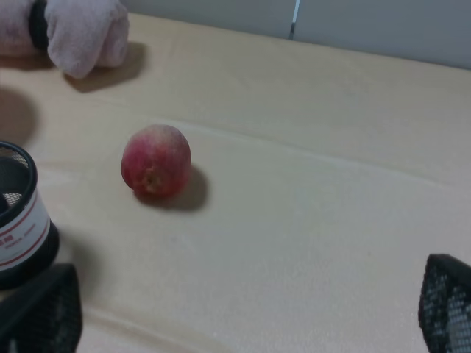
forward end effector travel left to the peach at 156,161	292 millimeters
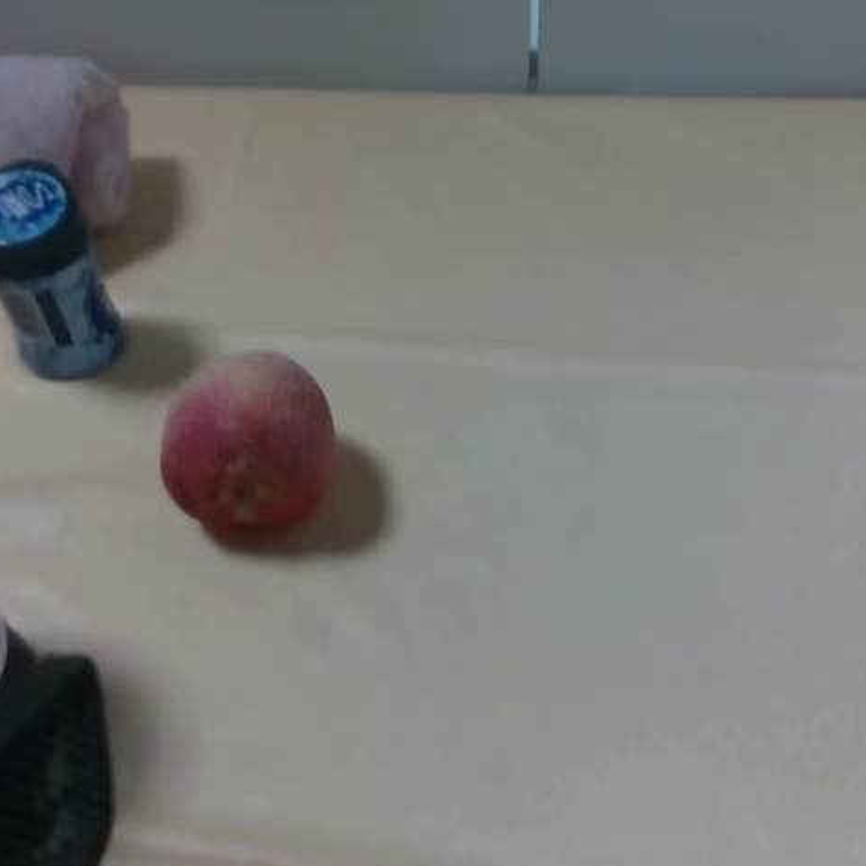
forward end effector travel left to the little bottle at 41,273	359 millimeters
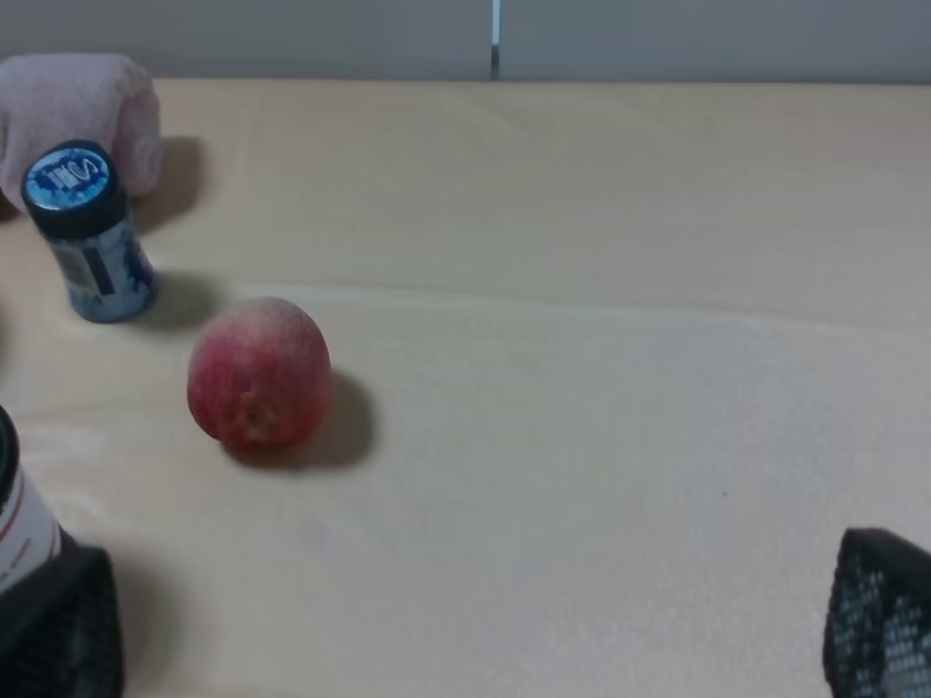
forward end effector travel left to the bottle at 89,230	362 millimeters
